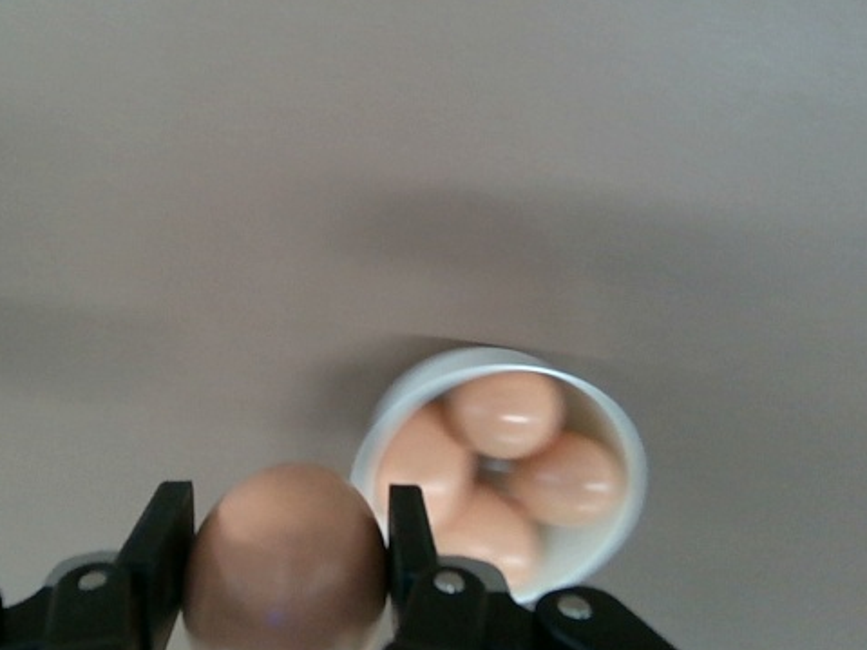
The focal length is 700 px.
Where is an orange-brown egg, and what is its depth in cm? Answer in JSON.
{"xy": [571, 486], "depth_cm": 28.7}
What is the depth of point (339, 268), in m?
0.31
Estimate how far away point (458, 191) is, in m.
0.30
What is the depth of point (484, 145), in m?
0.29
